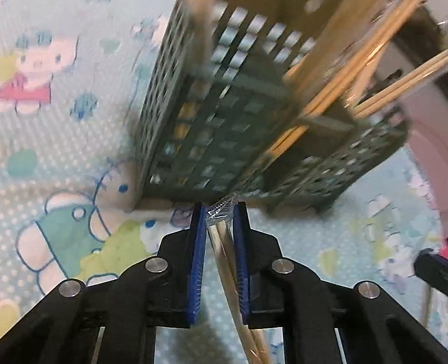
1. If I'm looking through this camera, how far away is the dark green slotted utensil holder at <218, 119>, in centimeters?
roughly 13.6 centimeters
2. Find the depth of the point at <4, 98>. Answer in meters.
roughly 0.163 meters
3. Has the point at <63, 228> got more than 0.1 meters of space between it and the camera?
yes
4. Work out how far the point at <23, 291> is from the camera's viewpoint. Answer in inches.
roughly 4.6 inches
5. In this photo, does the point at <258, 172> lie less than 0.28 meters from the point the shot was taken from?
yes
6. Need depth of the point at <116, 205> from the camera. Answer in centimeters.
roughly 17.2 centimeters
